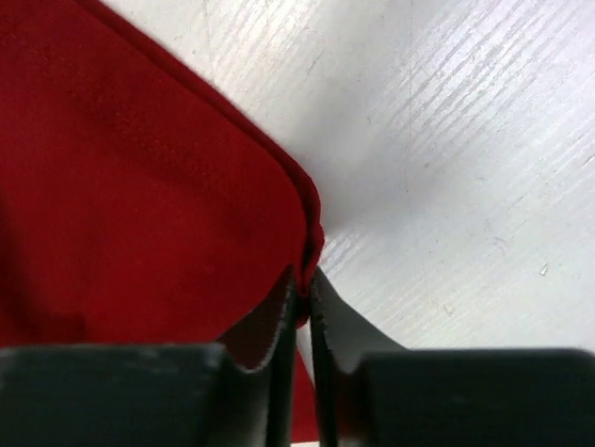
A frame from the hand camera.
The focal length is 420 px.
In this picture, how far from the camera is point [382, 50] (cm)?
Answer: About 13.1cm.
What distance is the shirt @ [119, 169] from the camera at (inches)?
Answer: Around 5.7in.
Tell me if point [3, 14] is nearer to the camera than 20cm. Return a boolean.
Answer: True
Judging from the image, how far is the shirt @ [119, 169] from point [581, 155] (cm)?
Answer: Roughly 15.8cm.
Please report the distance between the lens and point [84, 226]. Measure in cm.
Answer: Depth: 15.7cm.
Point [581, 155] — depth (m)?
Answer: 0.138m.
